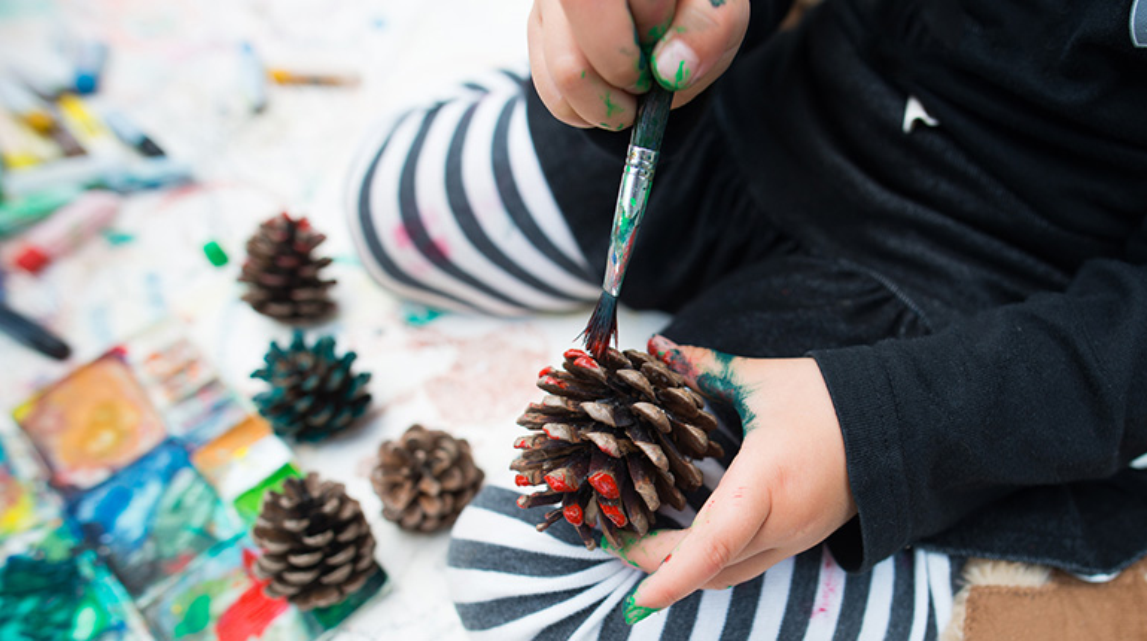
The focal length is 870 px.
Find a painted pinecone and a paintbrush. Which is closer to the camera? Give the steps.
Painted pinecone: at (612, 443), depth ≈ 25.0 cm
Paintbrush: at (629, 213), depth ≈ 27.5 cm
Compare the depths: 25.0 < 27.5
Closer: painted pinecone
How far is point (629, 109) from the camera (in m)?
0.278
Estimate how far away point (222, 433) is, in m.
0.408
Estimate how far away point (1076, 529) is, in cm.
31.3
